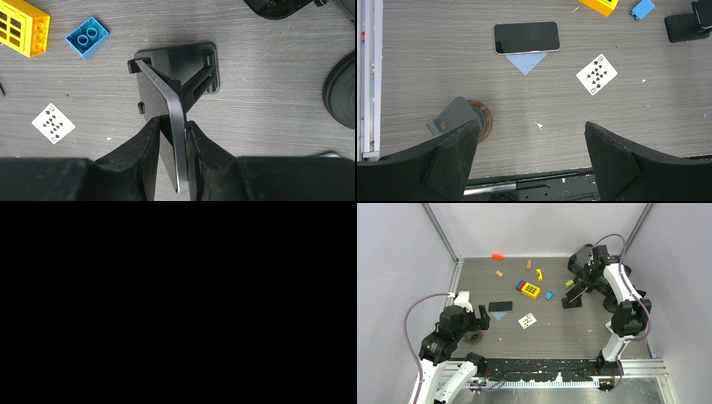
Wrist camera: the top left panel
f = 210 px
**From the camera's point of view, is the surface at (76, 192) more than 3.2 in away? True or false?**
False

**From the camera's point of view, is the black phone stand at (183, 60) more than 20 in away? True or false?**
False

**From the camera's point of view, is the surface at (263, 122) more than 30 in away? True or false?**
False

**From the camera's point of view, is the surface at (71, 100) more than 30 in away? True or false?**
False

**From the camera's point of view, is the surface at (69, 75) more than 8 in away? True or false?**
True

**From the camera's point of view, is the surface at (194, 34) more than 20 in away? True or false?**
False

